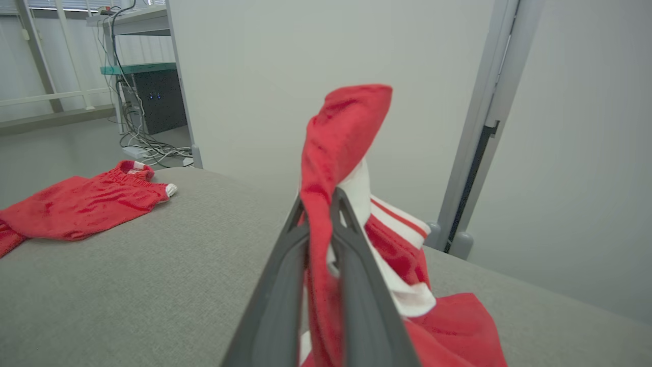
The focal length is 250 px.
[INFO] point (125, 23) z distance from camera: 48.2 inches
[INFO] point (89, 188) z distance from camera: 15.8 inches
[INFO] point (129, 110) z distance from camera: 69.6 inches
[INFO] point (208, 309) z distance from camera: 9.5 inches
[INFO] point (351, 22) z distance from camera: 21.1 inches
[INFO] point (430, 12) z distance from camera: 17.8 inches
